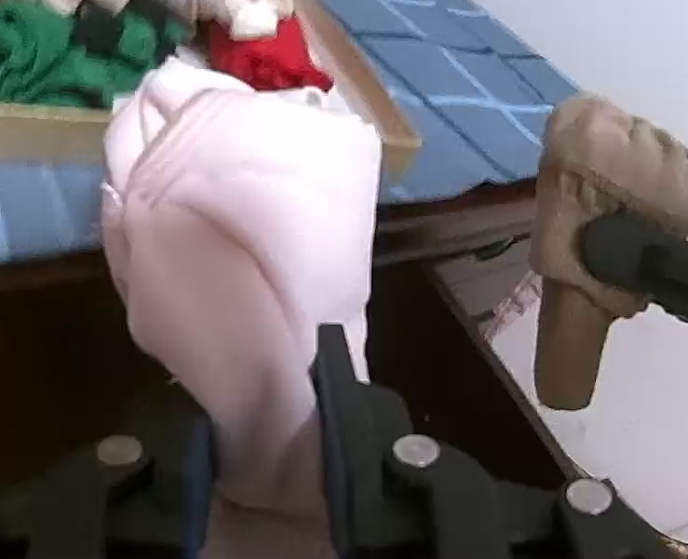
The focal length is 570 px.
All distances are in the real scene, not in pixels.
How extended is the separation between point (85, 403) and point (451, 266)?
0.347m

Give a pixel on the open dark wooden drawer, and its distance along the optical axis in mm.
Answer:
[479,334], 389 mm

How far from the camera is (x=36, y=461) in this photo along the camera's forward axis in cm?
28.2

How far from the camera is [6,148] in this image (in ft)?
0.685

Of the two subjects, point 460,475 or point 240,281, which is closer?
point 460,475

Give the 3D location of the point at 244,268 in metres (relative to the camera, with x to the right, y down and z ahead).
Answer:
(-0.018, -0.002, 0.102)

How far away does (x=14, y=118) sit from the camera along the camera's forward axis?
0.198 m

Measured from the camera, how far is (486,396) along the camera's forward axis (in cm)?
38.2

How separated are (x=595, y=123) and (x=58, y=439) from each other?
315 millimetres

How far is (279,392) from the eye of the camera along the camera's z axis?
9.9 cm

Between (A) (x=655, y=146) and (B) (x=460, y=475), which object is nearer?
(B) (x=460, y=475)

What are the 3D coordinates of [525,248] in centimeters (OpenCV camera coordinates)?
(20.4, -3.0, 61.8)

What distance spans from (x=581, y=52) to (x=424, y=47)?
388mm

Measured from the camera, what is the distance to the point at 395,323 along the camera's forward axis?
0.438 metres

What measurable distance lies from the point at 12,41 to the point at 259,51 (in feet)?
0.437

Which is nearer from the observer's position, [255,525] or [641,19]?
[255,525]

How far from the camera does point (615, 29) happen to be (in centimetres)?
70.2

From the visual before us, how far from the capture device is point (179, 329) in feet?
0.323
